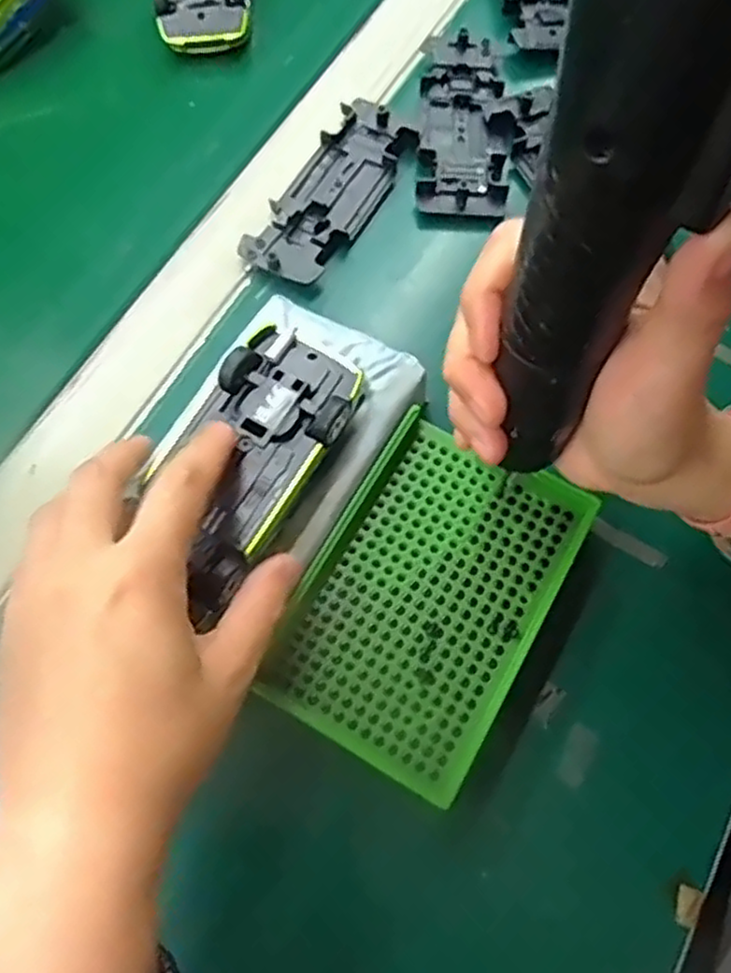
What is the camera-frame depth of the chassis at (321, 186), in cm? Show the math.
Opposite edges: (390, 111), (267, 274)
True size across the view ≈ 10.8 cm
Size in pixels = sqrt((390 - 267)^2 + (274 - 111)^2) = 204 px
Focal length ≈ 730 px
Distance = focal length * true size / size in pixels = 730 * 10.8 / 204 = 38.6 cm
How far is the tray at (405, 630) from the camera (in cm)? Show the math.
Opposite edges: (546, 471), (392, 780)
True size across the view ≈ 14.4 cm
Size in pixels = sqrt((546 - 392)^2 + (780 - 471)^2) = 345 px
Distance = focal length * true size / size in pixels = 730 * 14.4 / 345 = 30.5 cm
